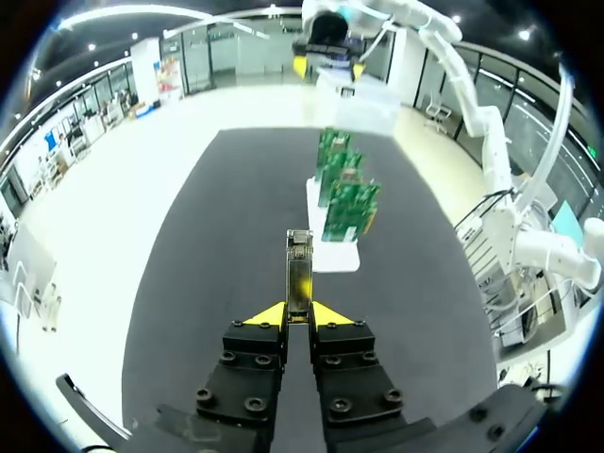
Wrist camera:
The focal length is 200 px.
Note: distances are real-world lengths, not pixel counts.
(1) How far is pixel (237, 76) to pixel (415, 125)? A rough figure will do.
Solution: 15 ft
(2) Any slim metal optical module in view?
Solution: yes
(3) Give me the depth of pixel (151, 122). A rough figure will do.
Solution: 10 ft
